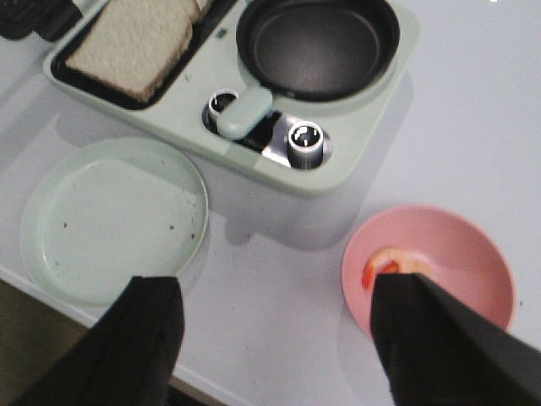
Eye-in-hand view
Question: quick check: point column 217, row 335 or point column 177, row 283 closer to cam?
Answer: point column 177, row 283

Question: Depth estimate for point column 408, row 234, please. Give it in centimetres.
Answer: 38.1

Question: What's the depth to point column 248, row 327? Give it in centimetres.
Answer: 38.2

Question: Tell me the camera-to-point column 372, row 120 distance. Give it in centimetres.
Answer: 40.0

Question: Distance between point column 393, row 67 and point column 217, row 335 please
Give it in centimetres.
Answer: 31.2

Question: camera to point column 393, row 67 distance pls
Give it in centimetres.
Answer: 42.2

